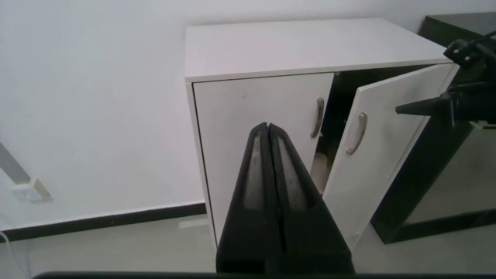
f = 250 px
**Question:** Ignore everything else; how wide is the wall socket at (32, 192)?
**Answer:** 98 millimetres wide.

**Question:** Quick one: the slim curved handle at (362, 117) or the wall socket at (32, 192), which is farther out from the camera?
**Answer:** the wall socket

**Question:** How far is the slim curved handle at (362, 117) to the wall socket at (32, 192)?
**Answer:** I'd say 1091 millimetres.

